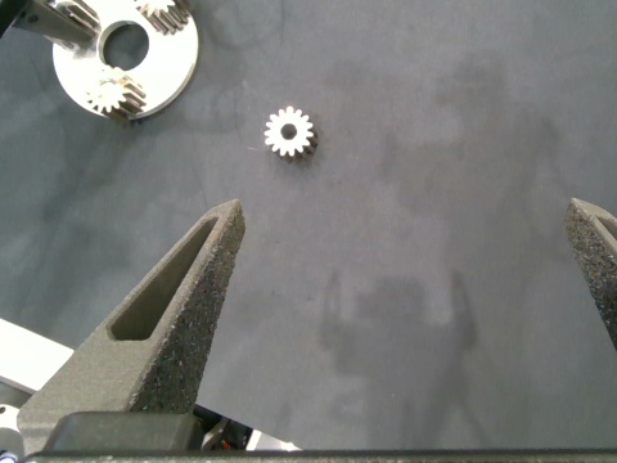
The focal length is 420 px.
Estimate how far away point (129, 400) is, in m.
0.065
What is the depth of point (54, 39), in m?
0.358
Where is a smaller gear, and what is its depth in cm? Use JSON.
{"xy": [116, 97], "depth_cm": 36.9}
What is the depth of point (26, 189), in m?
0.393
